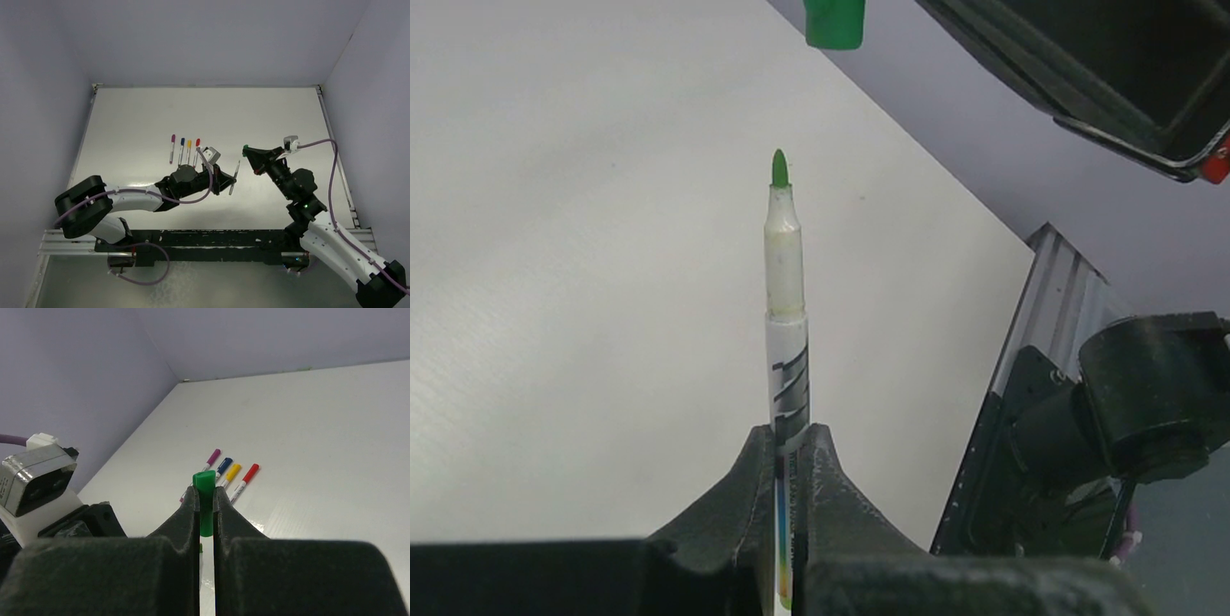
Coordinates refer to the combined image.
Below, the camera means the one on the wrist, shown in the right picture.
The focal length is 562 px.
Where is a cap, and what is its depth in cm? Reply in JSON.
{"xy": [835, 21], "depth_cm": 10.0}
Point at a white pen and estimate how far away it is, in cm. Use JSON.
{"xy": [784, 282], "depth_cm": 11.8}
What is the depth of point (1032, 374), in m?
0.46
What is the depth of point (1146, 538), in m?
0.45
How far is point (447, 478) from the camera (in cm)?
22.6
